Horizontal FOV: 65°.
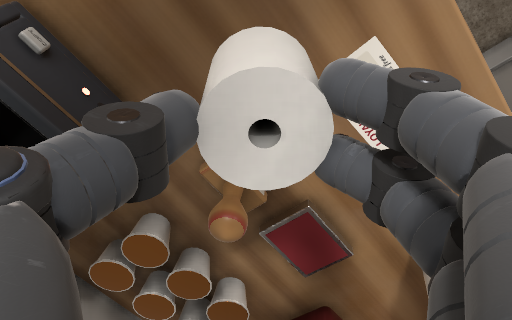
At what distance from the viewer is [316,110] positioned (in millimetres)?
141

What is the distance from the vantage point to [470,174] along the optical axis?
0.096m

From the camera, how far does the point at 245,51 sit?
5.95 inches

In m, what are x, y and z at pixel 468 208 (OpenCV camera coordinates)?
(0.043, 0.010, 0.081)

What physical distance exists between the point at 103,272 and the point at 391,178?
0.346 m

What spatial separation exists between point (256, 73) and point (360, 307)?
405 mm

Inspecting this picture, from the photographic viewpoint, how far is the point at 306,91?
13.7 centimetres

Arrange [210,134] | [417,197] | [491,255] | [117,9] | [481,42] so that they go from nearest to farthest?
1. [491,255]
2. [417,197]
3. [210,134]
4. [117,9]
5. [481,42]

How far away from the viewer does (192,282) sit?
1.309 feet

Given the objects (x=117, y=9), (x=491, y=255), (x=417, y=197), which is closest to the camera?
(x=491, y=255)

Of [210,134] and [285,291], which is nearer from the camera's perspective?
[210,134]

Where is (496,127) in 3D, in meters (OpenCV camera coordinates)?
(0.055, -0.007, 0.092)

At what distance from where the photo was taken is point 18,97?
240 millimetres

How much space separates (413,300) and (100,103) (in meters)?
0.387

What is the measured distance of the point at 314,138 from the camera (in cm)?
14.7

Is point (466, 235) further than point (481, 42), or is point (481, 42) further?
point (481, 42)

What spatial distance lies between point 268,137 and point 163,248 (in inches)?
10.00

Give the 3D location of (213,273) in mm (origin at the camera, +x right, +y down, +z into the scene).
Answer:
(-47, 125, 445)

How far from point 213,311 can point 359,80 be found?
35.6 cm

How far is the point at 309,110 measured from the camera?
0.462 ft

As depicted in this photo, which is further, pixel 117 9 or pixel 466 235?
pixel 117 9

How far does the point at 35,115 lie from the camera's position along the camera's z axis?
0.246 meters

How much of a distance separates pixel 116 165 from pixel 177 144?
0.027 m
